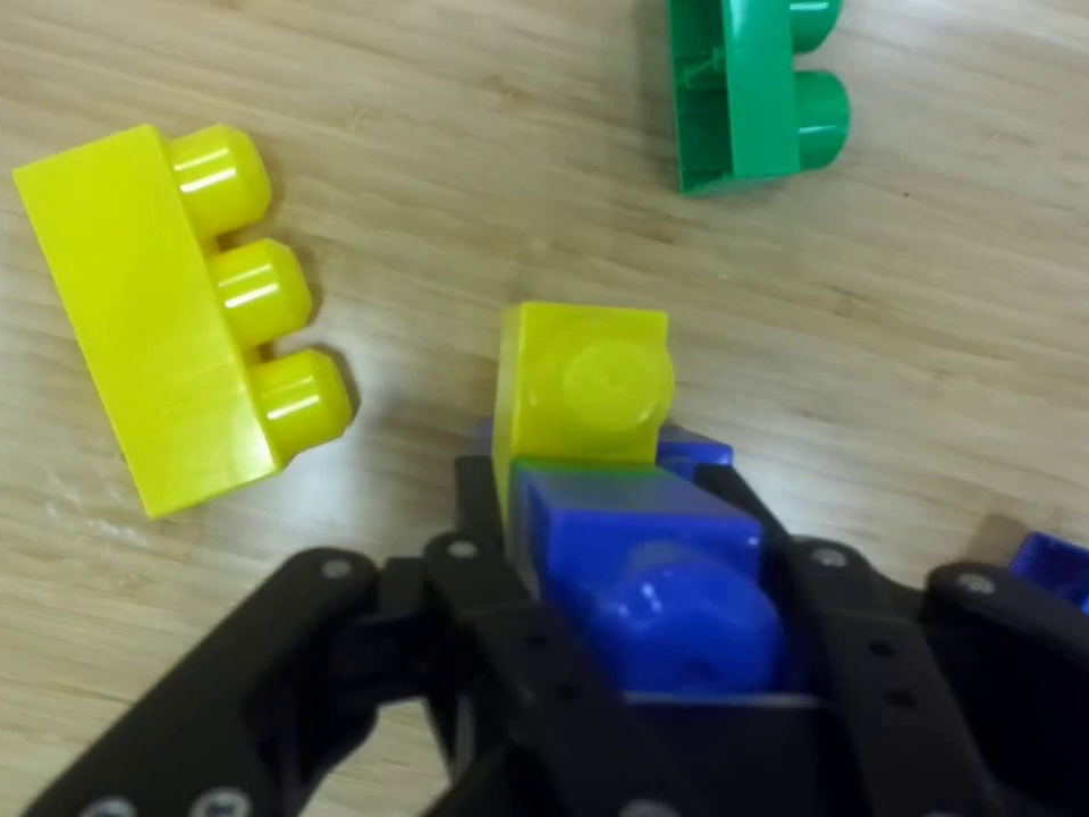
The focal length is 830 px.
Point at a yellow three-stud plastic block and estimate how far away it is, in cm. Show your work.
Location: (131, 322)
Opposite edges: (122, 131), (261, 479)
Span in pixels = √((261 - 122)² + (479 - 131)²) = 375 px
Actual span ≈ 9.5 cm
Distance from the camera = focal length · actual span / span in pixels = 830 · 9.5 / 375 = 21.0 cm
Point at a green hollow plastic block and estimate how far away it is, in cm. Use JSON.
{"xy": [759, 90], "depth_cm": 21.1}
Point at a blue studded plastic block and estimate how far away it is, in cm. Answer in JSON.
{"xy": [664, 580], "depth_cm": 11.9}
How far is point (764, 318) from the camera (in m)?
0.248
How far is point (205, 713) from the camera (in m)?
0.089
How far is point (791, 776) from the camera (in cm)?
8.6
